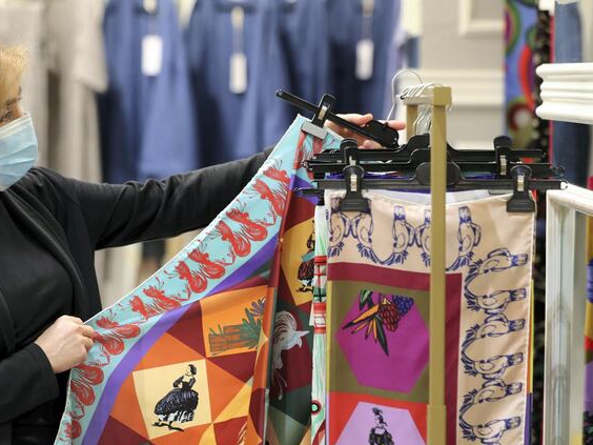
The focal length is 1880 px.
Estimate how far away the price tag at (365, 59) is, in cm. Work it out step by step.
Endpoints: (365, 38), (364, 80)
Real size ≈ 10.8 cm
Size in pixels = √((365 - 364)² + (80 - 38)²) = 42 px
Depth = focal length · real size / size in pixels = 1880 · 10.8 / 42 = 483.4 cm
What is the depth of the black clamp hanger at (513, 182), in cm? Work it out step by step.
Endpoints: (304, 189), (560, 187)
Real size ≈ 36.6 cm
Size in pixels = √((560 - 304)² + (189 - 187)²) = 256 px
Depth = focal length · real size / size in pixels = 1880 · 36.6 / 256 = 268.8 cm
